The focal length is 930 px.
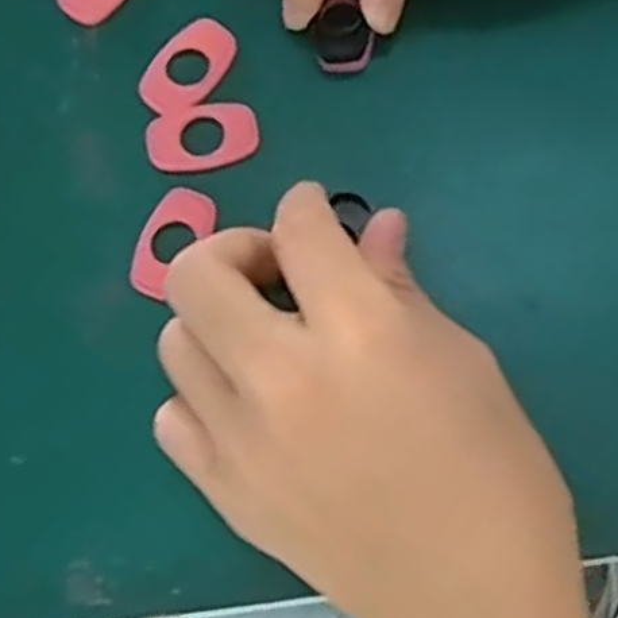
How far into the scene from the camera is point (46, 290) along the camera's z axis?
10.83 inches

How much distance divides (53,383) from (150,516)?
47mm

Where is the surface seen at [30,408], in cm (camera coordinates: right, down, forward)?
(-7.8, 2.8, 27.0)

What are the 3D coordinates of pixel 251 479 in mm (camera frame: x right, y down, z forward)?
(-13, 39, 221)

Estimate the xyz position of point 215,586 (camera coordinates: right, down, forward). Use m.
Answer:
(-0.025, 0.073, 0.255)

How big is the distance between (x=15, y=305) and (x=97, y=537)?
2.79 inches

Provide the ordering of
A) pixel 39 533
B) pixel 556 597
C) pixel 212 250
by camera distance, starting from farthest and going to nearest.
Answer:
pixel 39 533
pixel 212 250
pixel 556 597

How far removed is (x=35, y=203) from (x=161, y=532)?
0.103 metres

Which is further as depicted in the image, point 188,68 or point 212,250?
point 188,68

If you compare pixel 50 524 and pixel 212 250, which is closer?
pixel 212 250

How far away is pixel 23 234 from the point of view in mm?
278

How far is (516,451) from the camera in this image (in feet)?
0.687

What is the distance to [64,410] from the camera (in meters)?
0.269

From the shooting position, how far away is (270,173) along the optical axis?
0.275m

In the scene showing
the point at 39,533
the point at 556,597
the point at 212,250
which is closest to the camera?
the point at 556,597

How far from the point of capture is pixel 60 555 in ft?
0.851

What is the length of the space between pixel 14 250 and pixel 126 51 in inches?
2.70

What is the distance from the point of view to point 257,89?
276 mm

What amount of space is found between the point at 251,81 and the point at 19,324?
0.098m

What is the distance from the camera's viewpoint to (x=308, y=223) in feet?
0.739

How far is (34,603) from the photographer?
25.6cm

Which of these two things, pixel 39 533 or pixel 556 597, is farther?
pixel 39 533
